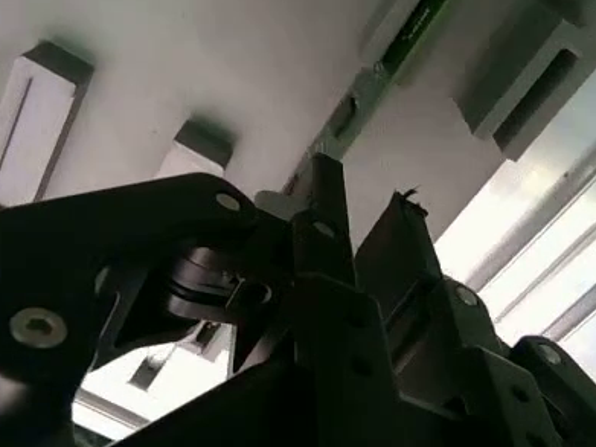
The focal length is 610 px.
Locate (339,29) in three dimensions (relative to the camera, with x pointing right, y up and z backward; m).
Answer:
(0.011, 0.053, -0.167)

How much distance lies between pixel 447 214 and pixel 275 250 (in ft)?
0.33

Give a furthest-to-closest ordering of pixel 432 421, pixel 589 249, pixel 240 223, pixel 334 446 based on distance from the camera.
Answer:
1. pixel 589 249
2. pixel 240 223
3. pixel 432 421
4. pixel 334 446

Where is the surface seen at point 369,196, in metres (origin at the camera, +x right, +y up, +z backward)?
(0.023, 0.009, -0.191)

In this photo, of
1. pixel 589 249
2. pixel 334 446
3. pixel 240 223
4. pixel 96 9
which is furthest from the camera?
pixel 589 249

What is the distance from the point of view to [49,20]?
0.17 meters

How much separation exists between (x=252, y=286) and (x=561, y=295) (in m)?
0.15

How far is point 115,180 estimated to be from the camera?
0.637ft

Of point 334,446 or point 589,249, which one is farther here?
point 589,249

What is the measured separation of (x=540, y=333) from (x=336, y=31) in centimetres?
13.8

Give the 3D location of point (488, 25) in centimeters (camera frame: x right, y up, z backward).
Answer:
(5.2, 5.4, -16.3)

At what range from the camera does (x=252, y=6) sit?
16.6 centimetres

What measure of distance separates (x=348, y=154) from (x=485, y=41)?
50 millimetres

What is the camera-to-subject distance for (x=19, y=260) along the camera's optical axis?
0.08 metres

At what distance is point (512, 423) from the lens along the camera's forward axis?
0.08 m

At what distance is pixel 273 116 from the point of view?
18.0cm

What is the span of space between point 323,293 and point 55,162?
13.0 centimetres

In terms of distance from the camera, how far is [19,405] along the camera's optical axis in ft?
0.21

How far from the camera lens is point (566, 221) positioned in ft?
0.66

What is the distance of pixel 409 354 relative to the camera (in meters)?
0.12

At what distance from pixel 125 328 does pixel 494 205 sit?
0.14 metres

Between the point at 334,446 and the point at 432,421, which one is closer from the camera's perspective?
the point at 334,446

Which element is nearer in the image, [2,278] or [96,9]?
[2,278]
